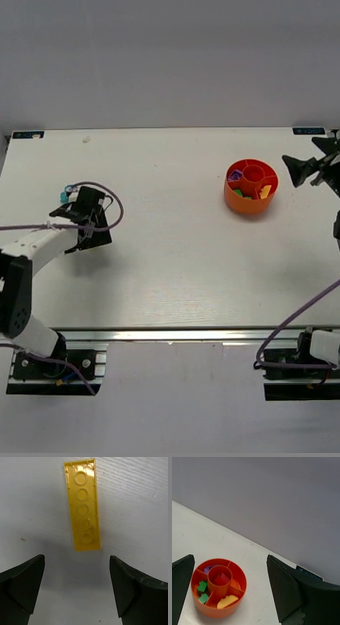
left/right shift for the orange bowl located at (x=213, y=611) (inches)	left: 2
